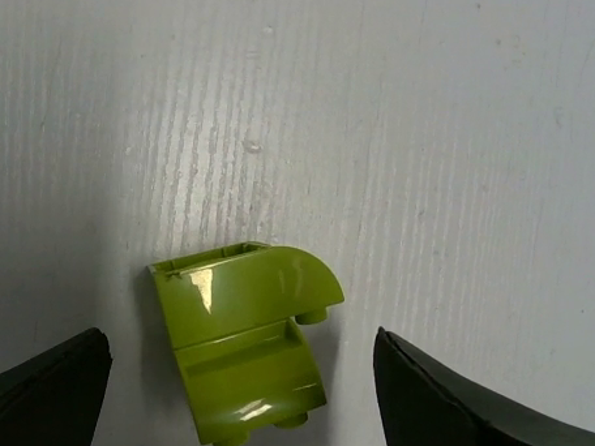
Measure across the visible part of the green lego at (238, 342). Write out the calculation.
Real span ≈ 4.0 cm
Opposite edges: (177, 360), (325, 317)
Span in pixels = sqrt((325 - 177)^2 + (360 - 317)^2) = 154 px
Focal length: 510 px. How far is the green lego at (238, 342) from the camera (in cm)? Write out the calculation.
Depth = focal length * real span / span in pixels = 510 * 4.0 / 154 = 13.2 cm
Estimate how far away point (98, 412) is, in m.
0.140
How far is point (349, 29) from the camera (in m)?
0.162
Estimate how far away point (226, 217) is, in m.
0.159
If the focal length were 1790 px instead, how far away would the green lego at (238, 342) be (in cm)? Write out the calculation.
Depth = focal length * real span / span in pixels = 1790 * 4.0 / 154 = 46.5 cm
